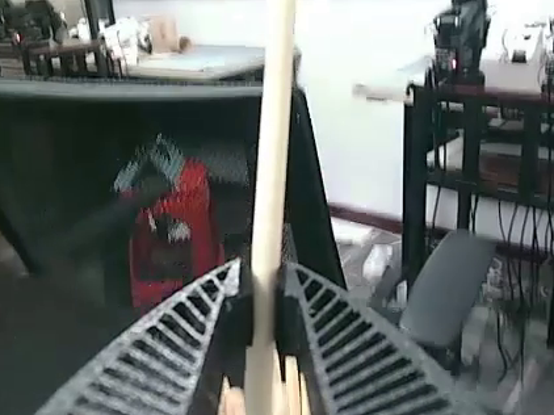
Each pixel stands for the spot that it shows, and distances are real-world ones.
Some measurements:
Based on this photo, what's the distance between pixel 447,275 and pixel 193,205? 38.6 centimeters.
I need to know which is nearer the camera, pixel 511,225 or pixel 506,99. Pixel 506,99.
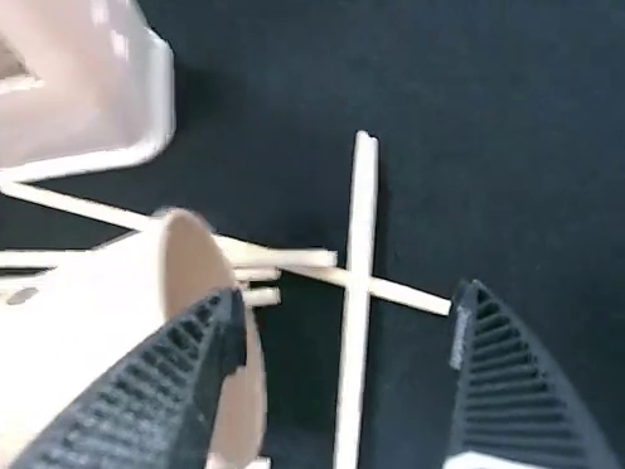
Based on this photo, what's the distance between pixel 519,93 and pixel 382,444? 14.3 centimeters.
I need to know which is nearer the camera, pixel 521,9 or pixel 382,444. Pixel 382,444.
